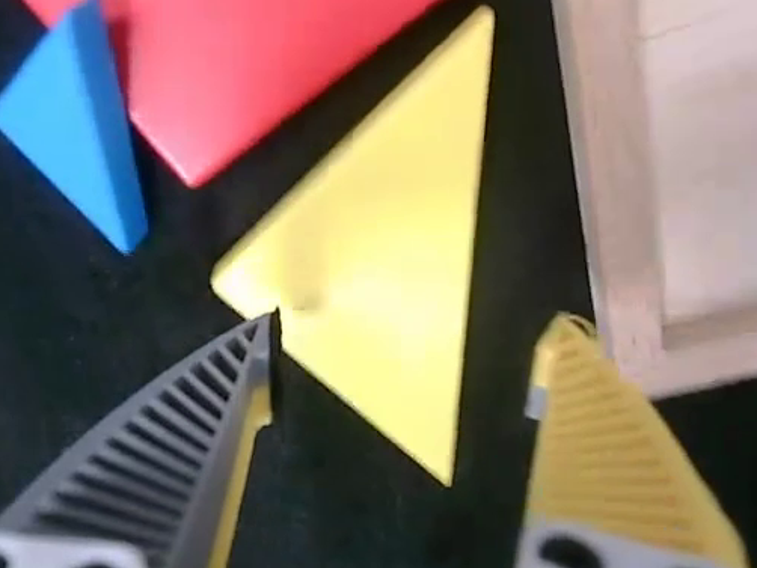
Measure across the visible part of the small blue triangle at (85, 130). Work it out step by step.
Actual span ≈ 2.0 cm
Opposite edges: (16, 146), (126, 122)
Span in pixels = √((126 - 16)² + (146 - 122)²) = 113 px
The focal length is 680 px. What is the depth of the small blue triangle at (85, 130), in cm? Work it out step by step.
Distance from the camera = focal length × actual span / span in pixels = 680 × 2.0 / 113 = 12.0 cm
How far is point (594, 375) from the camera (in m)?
0.106
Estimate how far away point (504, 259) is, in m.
0.134
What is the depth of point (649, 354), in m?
0.134
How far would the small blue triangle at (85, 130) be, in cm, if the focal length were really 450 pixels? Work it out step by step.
Distance from the camera = focal length × actual span / span in pixels = 450 × 2.0 / 113 = 8.0 cm
